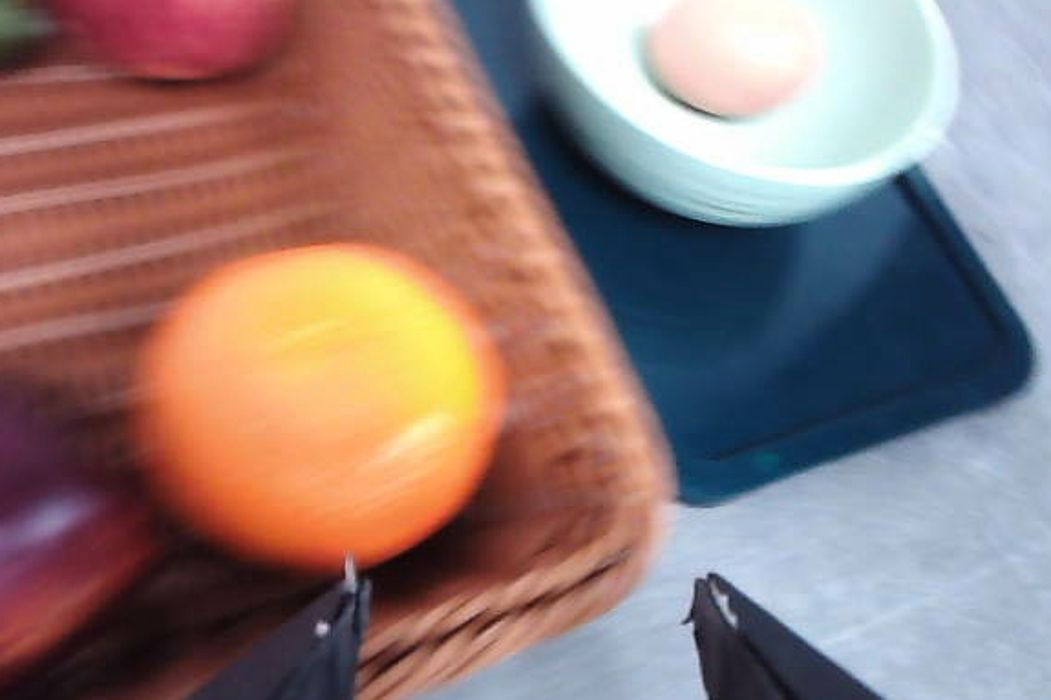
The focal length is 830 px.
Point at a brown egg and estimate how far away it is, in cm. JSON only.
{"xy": [737, 48], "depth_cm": 31.0}
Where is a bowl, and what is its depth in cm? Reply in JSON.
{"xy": [874, 112], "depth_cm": 29.2}
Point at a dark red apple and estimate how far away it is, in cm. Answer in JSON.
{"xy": [163, 21], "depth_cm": 22.8}
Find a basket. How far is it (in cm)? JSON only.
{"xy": [95, 189], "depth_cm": 24.7}
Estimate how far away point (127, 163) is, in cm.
25.2
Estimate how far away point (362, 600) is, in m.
0.125
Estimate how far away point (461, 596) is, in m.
0.170
